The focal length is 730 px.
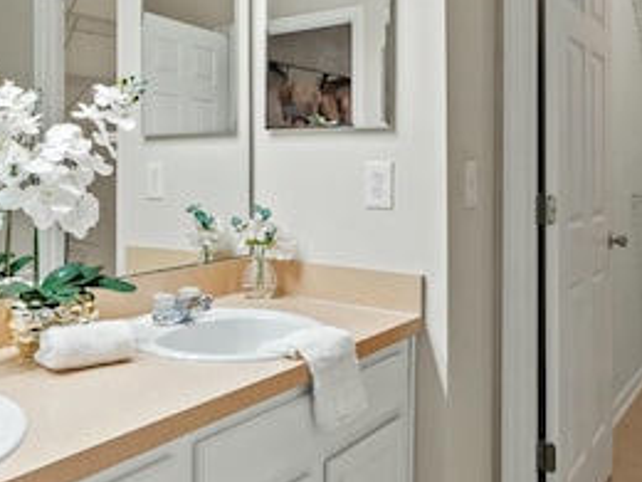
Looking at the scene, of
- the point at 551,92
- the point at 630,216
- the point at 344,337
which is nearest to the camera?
the point at 344,337

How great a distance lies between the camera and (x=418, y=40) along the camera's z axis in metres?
1.88

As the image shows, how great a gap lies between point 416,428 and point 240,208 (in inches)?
30.3

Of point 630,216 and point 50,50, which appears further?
point 630,216

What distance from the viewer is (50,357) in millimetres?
1294

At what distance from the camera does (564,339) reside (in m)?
2.33

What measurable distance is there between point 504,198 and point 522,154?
5.3 inches

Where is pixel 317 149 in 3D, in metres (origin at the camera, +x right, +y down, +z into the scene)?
(-0.02, -0.26, 2.06)

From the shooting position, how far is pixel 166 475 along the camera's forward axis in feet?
3.73

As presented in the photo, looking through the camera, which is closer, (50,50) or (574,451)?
(50,50)

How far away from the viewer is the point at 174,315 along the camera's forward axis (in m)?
1.71

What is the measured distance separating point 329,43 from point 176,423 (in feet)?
4.09

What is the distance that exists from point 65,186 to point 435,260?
3.12 ft

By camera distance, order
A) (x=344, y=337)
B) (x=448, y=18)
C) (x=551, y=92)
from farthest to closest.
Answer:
(x=551, y=92) → (x=448, y=18) → (x=344, y=337)

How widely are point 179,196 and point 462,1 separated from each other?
92 cm

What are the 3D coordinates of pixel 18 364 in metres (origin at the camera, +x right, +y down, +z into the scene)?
(-0.58, 0.23, 1.34)

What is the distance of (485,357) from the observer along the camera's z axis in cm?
218

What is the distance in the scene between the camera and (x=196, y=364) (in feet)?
4.61

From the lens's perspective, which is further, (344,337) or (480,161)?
(480,161)

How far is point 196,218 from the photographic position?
2.03m

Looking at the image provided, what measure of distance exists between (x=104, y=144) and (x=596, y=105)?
1.85 meters

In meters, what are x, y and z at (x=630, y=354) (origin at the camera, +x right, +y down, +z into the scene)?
(1.57, 0.57, 4.10)

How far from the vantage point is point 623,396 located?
396cm
